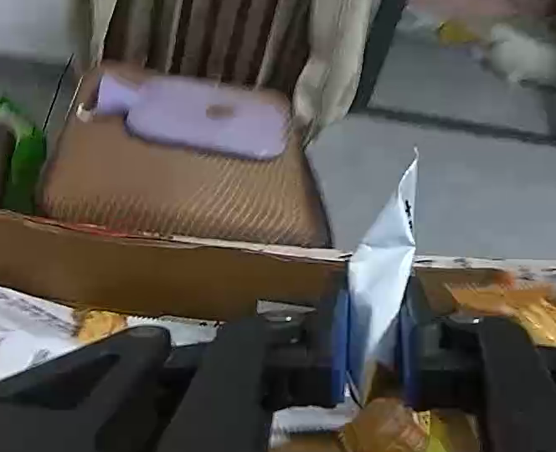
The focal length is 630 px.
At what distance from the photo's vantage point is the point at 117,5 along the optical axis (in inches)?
39.82

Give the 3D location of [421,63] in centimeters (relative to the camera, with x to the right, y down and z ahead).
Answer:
(57.3, -65.3, 241.6)

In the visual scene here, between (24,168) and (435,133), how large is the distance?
4.624 feet

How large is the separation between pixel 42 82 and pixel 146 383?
1.633 m

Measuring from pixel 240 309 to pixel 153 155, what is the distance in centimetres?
58.3

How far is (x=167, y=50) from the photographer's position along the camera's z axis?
1074mm

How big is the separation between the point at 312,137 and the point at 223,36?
10.45 inches

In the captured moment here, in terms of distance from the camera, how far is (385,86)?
85.63 inches

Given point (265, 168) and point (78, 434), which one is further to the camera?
point (265, 168)

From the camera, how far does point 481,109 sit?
2.259 m

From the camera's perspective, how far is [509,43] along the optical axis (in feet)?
8.242

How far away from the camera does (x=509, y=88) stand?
2.471 metres

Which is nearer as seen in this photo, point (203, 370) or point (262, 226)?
point (203, 370)

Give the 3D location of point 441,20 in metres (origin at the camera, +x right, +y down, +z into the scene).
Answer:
(0.743, -0.940, 2.698)

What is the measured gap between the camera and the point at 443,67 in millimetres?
2434

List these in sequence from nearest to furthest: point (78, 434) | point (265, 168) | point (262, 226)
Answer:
1. point (78, 434)
2. point (262, 226)
3. point (265, 168)

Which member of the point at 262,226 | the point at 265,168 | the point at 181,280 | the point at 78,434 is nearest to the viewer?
the point at 78,434

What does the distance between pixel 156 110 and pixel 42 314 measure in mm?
671

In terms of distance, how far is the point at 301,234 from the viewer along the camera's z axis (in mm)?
849

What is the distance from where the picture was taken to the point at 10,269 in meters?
0.312

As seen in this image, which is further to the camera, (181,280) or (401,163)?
(401,163)

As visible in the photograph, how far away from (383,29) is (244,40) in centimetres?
85.0

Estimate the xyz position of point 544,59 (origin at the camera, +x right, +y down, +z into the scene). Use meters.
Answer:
(1.156, -0.712, 2.486)
